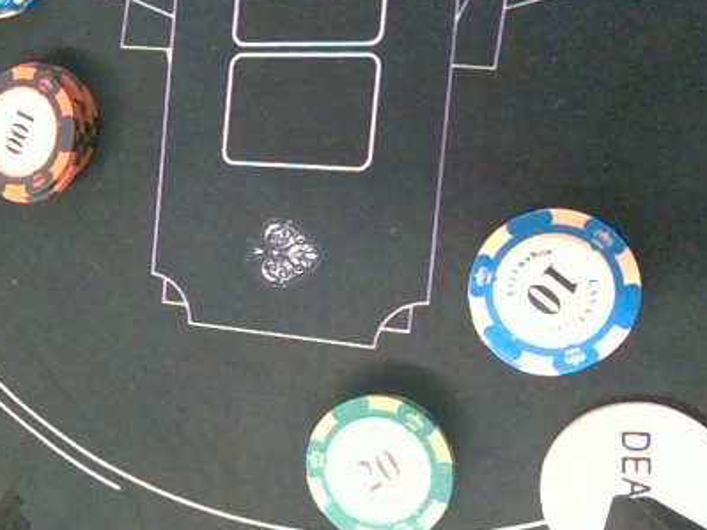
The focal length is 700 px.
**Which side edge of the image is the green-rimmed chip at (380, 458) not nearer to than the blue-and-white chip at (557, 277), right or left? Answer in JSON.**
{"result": "right"}

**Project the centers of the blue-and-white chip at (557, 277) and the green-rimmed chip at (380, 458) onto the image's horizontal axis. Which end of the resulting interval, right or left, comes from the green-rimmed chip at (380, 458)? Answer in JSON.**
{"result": "left"}

